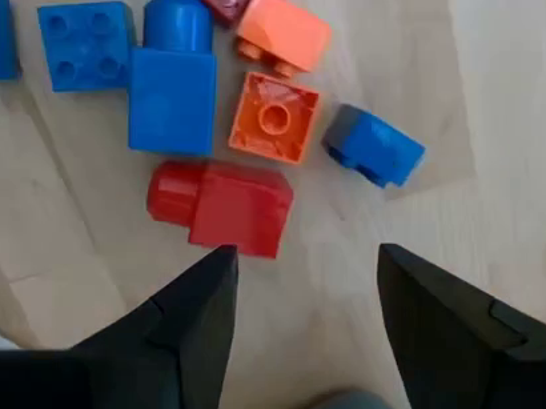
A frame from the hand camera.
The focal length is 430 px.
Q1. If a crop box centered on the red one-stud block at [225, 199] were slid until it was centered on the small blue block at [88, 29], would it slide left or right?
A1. left

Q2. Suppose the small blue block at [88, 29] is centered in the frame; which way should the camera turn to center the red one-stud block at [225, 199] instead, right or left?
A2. right

